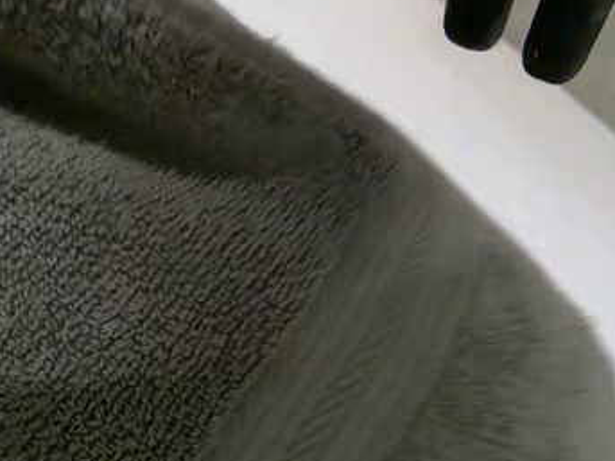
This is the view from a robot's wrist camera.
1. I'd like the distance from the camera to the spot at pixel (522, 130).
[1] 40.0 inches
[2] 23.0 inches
2
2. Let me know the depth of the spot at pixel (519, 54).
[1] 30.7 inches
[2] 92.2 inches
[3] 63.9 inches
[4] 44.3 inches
1
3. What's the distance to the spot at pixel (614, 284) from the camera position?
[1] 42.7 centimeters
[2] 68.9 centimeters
1
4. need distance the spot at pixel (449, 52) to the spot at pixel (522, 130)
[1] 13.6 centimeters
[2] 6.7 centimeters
1
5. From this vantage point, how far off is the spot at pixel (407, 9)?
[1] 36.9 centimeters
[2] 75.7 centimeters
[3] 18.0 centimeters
2
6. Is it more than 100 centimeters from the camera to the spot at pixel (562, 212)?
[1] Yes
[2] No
2
